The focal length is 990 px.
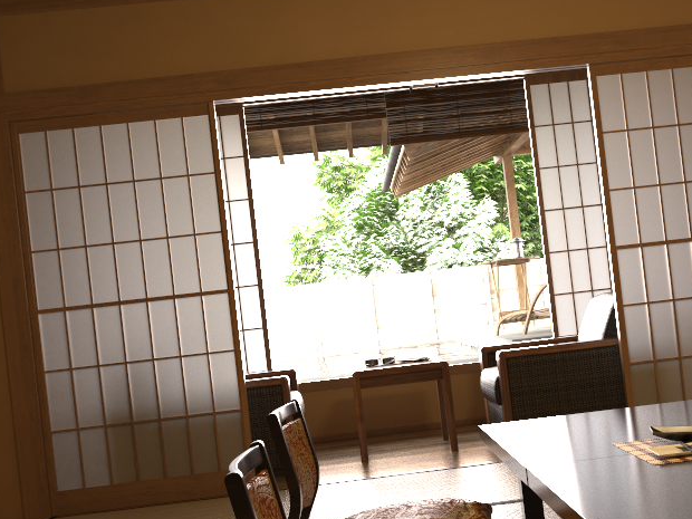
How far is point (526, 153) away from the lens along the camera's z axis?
11241 millimetres

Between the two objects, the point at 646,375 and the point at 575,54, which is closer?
the point at 575,54

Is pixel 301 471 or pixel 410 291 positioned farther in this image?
pixel 410 291

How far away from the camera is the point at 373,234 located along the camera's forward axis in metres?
17.0

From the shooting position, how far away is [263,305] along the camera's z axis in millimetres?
6592

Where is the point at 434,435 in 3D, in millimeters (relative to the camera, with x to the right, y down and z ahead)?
(556, 1106, 6147)

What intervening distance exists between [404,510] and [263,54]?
8.66 feet

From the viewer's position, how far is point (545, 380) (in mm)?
5228

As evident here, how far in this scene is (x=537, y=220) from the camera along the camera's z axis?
19.7 meters

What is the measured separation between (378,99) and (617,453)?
4.43m

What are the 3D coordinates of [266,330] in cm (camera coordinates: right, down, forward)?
(-52, 47, 658)

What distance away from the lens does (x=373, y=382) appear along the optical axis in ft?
17.9

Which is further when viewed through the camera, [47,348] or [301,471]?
[47,348]

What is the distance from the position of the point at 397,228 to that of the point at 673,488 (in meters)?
15.9

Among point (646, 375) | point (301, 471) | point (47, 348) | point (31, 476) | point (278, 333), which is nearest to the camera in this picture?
point (301, 471)

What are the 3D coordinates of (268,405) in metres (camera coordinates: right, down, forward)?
(-0.41, 0.77, 5.23)

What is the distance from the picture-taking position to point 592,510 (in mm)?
1990

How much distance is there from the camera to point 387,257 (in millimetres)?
16563

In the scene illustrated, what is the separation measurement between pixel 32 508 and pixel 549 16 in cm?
352

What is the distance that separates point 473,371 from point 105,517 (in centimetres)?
276

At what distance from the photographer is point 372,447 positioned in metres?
5.98

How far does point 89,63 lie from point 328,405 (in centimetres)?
273

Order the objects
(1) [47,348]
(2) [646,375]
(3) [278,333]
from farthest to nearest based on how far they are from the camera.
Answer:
(3) [278,333] > (1) [47,348] > (2) [646,375]
